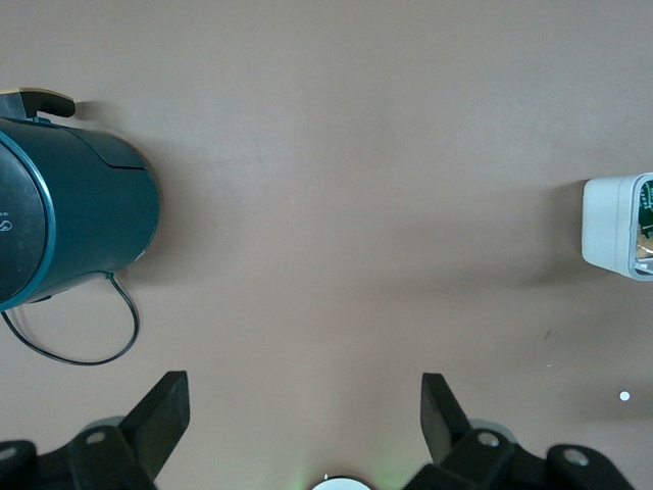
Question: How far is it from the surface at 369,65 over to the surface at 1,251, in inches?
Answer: 21.2

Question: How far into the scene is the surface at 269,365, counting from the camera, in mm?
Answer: 698

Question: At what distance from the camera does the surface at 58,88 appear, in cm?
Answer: 62.4

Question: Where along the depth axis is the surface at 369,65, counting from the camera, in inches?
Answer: 24.3

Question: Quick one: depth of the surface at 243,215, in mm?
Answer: 656

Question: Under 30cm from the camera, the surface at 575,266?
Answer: No.

